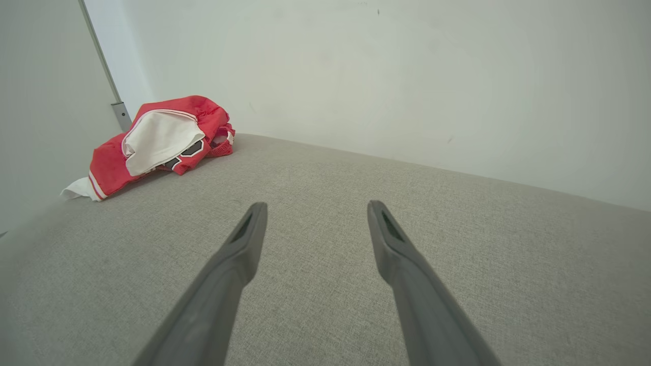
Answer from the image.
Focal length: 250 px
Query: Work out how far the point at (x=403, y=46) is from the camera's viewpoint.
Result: 50.8 centimetres
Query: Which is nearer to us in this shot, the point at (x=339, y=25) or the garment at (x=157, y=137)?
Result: the garment at (x=157, y=137)
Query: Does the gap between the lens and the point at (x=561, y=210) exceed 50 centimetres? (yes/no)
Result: no
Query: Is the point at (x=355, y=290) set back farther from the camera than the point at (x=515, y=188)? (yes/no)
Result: no
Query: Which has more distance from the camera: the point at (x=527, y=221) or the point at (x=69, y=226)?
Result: the point at (x=69, y=226)
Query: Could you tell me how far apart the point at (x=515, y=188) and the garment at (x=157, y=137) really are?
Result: 54.9 centimetres
